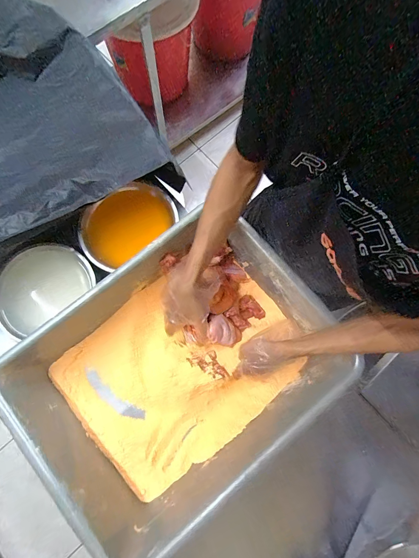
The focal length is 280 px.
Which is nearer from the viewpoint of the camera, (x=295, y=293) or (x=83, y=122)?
(x=295, y=293)

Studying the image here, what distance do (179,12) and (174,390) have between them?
4.377 feet

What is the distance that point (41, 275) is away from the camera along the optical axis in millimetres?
702

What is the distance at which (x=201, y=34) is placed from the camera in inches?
55.56

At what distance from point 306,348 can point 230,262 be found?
0.864 feet

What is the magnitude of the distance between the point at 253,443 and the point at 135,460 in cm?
27.5

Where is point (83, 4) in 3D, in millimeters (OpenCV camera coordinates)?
(-387, -842, 851)

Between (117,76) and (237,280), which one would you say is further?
(117,76)

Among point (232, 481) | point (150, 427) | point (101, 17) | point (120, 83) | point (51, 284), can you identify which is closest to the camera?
point (232, 481)

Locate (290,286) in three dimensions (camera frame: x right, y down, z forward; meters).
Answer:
(0.161, 0.018, 0.555)

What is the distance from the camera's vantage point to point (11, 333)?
0.588m

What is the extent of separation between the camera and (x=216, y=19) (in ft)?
4.642

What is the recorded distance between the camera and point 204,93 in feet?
5.390

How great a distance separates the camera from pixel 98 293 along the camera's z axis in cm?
52.8

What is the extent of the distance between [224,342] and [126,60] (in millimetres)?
1005

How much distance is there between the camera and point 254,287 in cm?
66.4

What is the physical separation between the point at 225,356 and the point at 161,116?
1117 mm

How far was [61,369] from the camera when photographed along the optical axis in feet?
2.029

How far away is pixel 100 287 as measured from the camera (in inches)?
20.71

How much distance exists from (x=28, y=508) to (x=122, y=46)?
2043mm

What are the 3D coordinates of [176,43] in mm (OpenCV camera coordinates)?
(-159, -1106, 1321)

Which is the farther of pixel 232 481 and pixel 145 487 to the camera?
pixel 145 487

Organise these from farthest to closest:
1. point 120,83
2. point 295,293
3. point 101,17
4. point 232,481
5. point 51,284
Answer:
point 120,83 > point 101,17 > point 51,284 > point 295,293 > point 232,481
